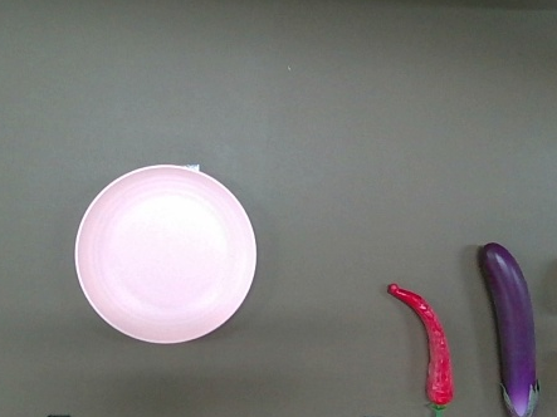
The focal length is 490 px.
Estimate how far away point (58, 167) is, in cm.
55.0
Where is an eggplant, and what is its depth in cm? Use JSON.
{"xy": [506, 281], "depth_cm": 58.0}
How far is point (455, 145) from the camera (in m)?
0.601
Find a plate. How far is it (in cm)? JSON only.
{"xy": [165, 245], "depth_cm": 55.8}
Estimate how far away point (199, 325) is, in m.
0.555
